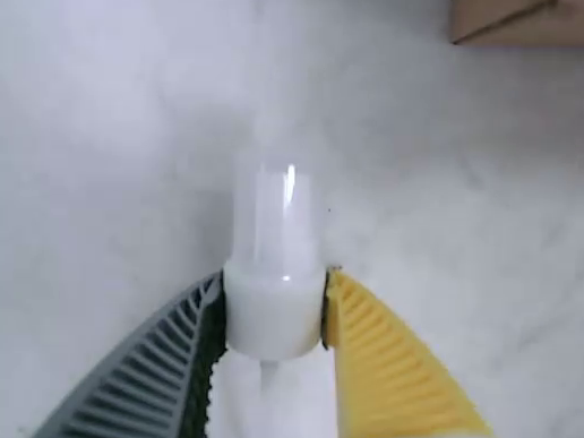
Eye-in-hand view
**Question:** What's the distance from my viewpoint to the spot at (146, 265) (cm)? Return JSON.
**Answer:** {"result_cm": 14.4}

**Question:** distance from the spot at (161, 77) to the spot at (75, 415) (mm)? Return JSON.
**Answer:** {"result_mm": 88}

